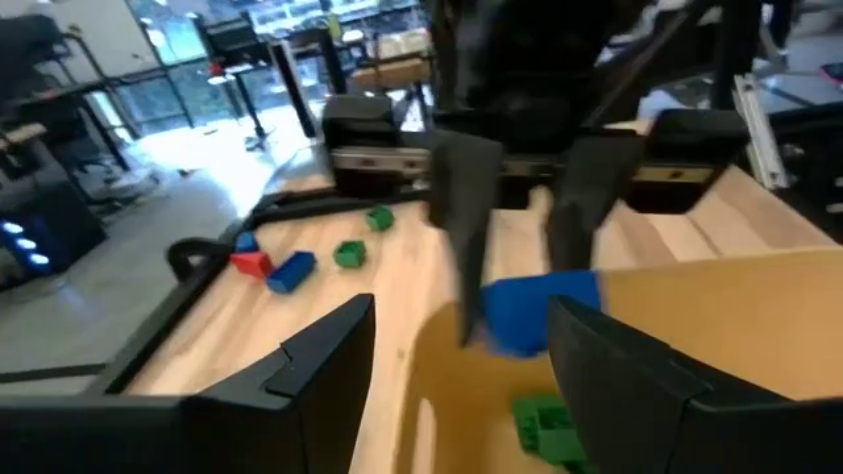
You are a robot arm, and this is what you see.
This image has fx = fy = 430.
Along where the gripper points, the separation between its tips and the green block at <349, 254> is forty-one centimetres.
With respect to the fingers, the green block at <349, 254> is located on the left.
